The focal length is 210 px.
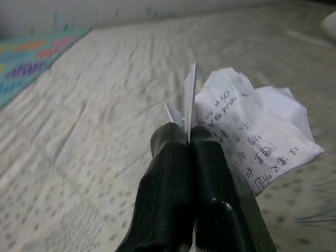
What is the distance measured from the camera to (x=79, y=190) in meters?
0.285

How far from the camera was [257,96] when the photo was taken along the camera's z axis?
0.360 ft

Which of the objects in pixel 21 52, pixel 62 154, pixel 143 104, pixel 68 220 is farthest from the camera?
pixel 21 52

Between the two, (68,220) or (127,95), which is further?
(127,95)

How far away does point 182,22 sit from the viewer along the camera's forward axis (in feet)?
3.369

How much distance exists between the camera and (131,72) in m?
0.595

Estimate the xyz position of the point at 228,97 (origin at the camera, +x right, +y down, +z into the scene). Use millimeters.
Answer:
(33, -15, 113)

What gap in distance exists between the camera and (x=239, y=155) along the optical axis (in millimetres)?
102

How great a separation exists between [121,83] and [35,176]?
30.1 centimetres

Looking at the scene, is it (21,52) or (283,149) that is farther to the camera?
(21,52)

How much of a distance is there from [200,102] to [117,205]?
0.630 ft

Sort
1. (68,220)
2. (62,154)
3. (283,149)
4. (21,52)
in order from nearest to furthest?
(283,149)
(68,220)
(62,154)
(21,52)

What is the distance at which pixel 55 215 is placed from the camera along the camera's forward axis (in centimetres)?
26.0

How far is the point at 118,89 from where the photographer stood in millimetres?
513

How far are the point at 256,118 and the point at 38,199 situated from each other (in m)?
0.298

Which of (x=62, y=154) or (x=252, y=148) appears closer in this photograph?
(x=252, y=148)

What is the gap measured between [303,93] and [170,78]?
11.34 inches

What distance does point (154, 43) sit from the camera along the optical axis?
0.786 m

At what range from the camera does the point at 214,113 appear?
0.382ft

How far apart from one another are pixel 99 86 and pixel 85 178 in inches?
12.00

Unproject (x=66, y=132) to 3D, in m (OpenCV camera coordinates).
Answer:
(-0.187, 0.014, 0.396)

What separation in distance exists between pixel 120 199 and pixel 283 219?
186 millimetres

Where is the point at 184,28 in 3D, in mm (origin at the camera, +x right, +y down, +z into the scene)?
(77, -428, 934)
